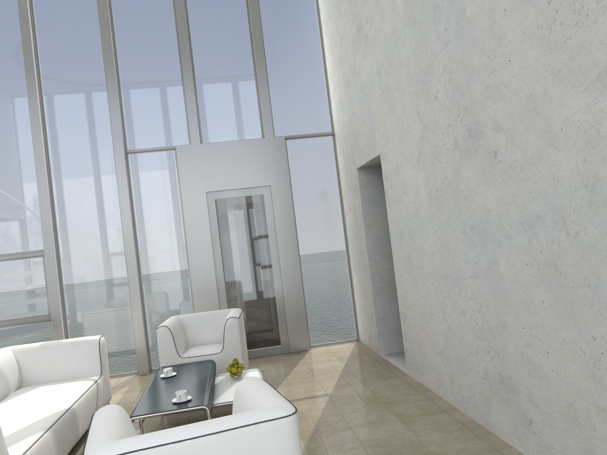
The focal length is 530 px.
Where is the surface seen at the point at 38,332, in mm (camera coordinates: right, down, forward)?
(-3144, 1247, 6231)

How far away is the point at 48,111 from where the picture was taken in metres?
6.35

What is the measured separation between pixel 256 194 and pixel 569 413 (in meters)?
4.64

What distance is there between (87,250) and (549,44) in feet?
18.2

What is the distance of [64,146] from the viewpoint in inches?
250

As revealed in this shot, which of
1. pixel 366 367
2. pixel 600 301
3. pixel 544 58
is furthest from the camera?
pixel 366 367

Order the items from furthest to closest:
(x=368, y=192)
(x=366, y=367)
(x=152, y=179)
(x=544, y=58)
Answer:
(x=152, y=179), (x=368, y=192), (x=366, y=367), (x=544, y=58)

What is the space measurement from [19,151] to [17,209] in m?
0.69

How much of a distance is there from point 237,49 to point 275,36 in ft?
1.72

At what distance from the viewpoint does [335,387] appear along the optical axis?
4806 millimetres

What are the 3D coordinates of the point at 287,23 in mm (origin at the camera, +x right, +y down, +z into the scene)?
(-211, -2641, 6819)

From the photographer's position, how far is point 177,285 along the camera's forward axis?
21.3 feet

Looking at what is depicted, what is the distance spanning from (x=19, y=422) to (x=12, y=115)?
13.6ft

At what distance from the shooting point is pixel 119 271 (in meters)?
6.39

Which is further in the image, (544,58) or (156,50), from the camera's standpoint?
(156,50)

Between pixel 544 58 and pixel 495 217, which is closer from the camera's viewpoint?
pixel 544 58

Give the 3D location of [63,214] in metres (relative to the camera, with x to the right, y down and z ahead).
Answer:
(-2.89, -0.15, 6.33)

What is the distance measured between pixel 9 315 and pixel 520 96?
6.01 metres

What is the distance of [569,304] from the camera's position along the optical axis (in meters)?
2.45

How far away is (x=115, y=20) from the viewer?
21.4 ft

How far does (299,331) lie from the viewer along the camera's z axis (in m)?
6.56

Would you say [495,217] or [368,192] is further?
[368,192]

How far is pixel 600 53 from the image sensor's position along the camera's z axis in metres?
2.08
